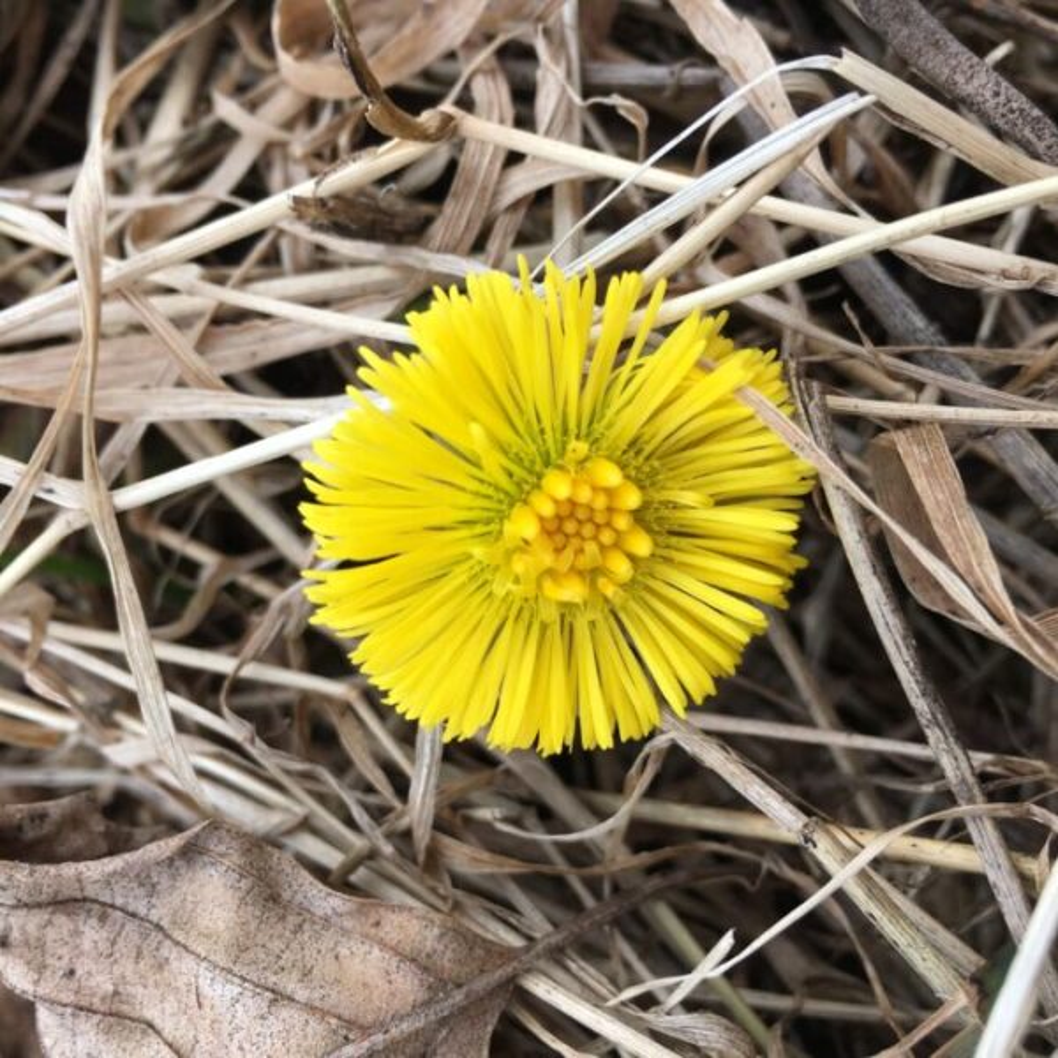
- camera to the yellow flower at column 552, row 512 distance pls
In cm, please.
- 10.6 centimeters
- What distance separates the spot at column 995, row 861 from the yellow flower at column 552, row 512 (cm)?
- 3.3 centimeters
- How far off is the spot at column 690, row 526 from whoever took this picture (cm)?
- 11.1 centimeters
- How far back from the lens is the spot at column 376, row 831 (cm)?
- 12.1 centimeters
- Find the distance between the spot at column 995, row 861 and the camera. In cm, please.
- 11.0 centimeters
- So how far away from us is the spot at column 965, row 889 in this picture (cm)?
- 12.8 centimeters
- Please compute the straight-line distance between the spot at column 690, row 526 and the spot at column 965, row 889. In cm, please.
- 3.6 centimeters
